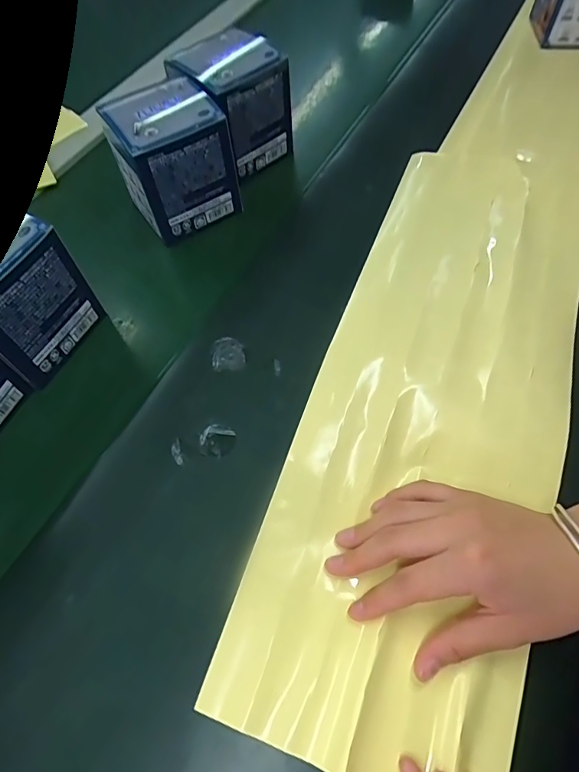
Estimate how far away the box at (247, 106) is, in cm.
41.7
